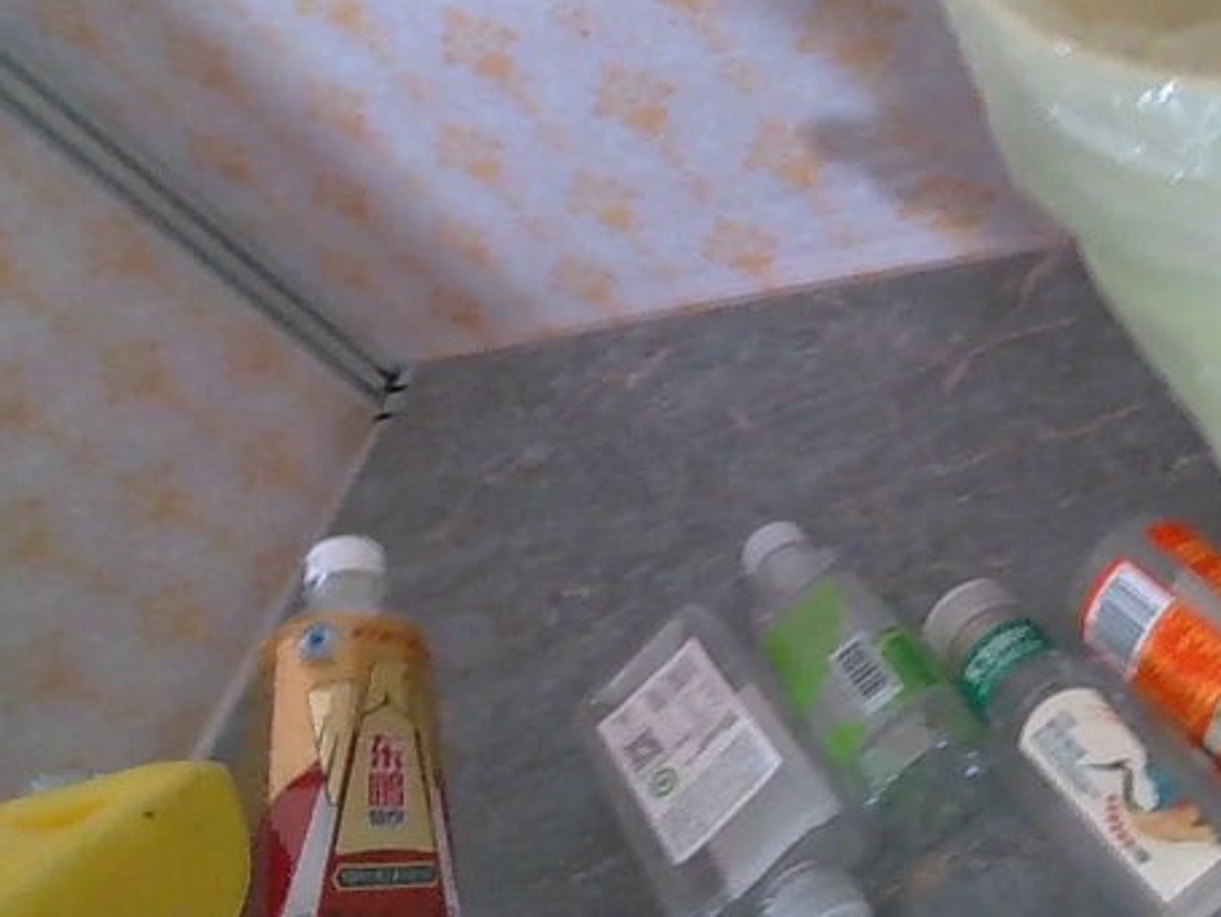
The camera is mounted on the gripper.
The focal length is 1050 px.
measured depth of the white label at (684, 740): 45.6 centimeters
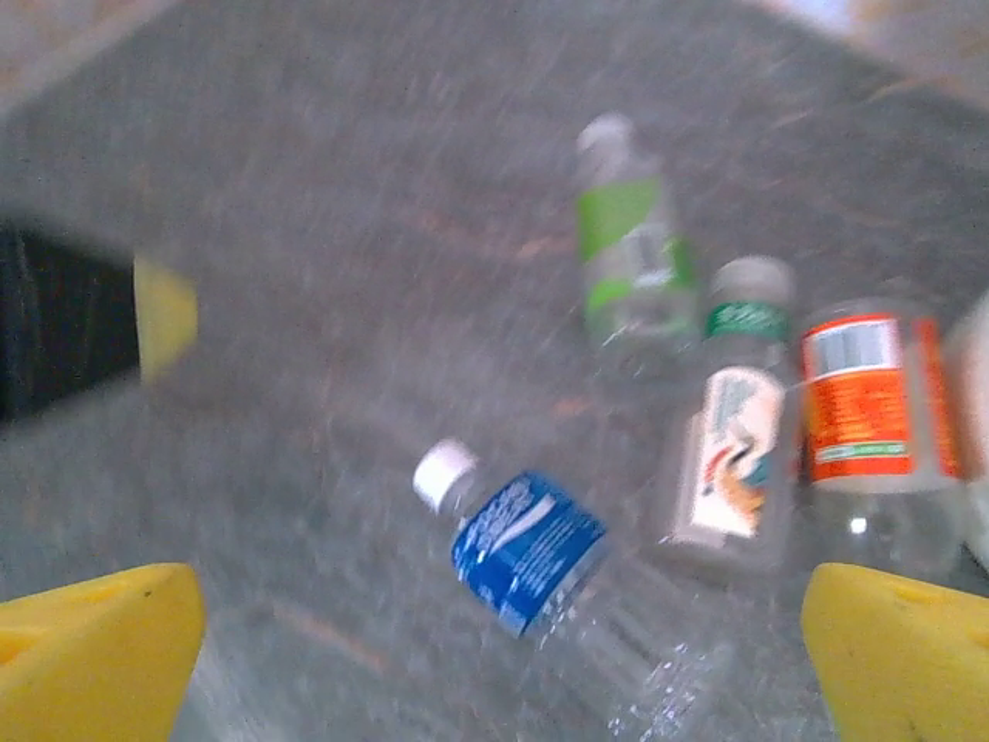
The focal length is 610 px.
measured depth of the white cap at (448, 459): 29.6 centimeters
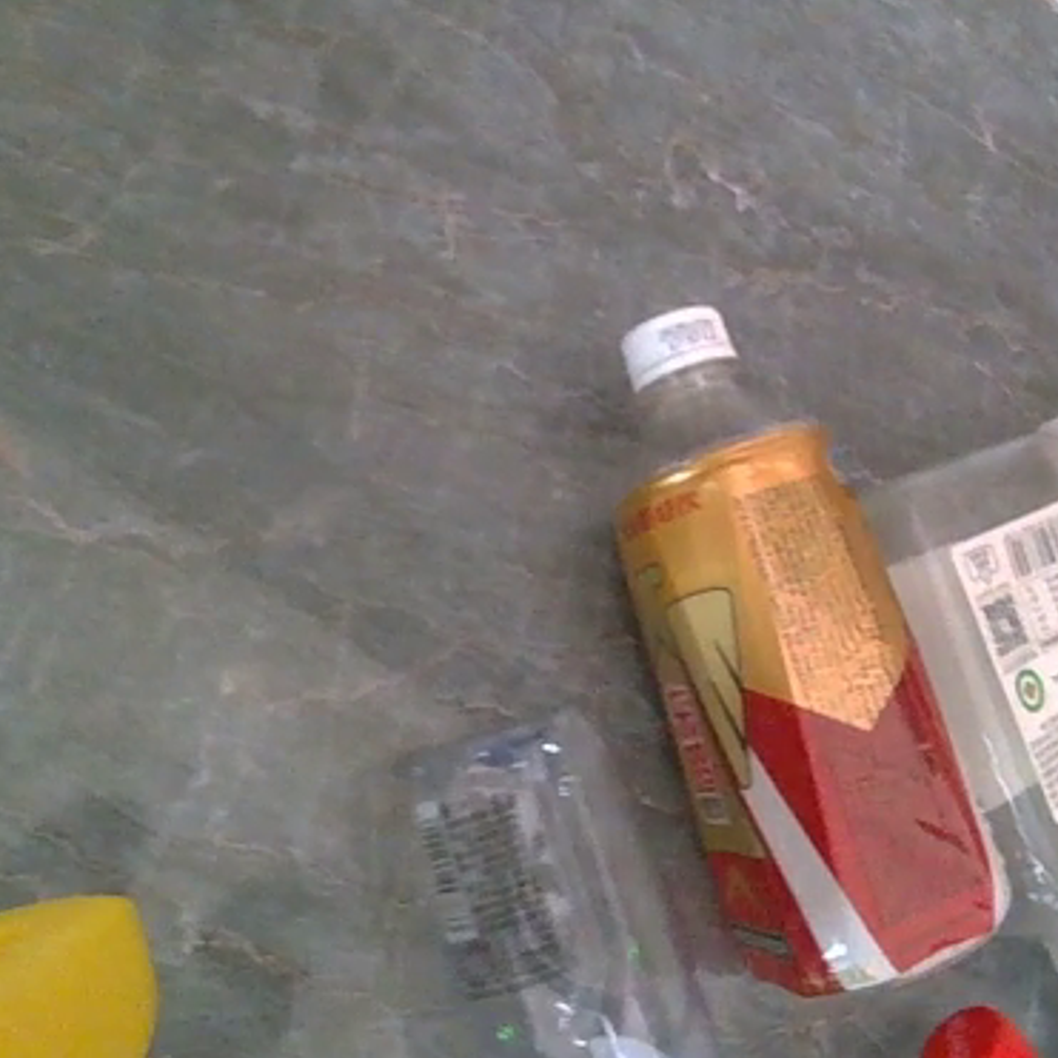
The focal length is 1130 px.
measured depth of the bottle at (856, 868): 26.9 centimeters
